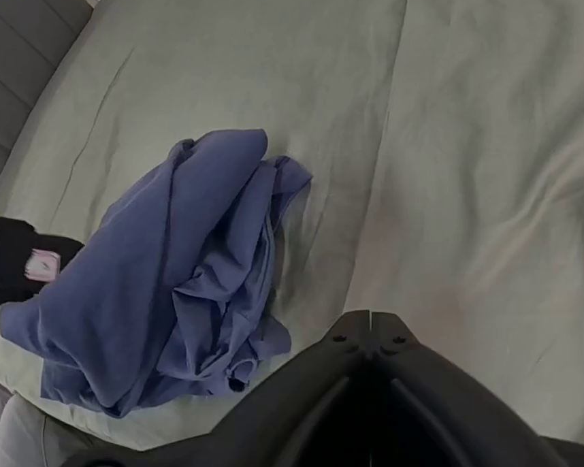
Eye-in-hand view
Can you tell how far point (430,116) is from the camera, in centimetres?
23.2 centimetres
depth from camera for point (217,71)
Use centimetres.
39.7 centimetres
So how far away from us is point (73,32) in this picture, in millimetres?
1030 millimetres
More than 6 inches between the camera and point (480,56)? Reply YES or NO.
YES
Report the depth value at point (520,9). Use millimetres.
220 millimetres
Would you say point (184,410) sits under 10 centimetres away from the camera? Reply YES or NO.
NO
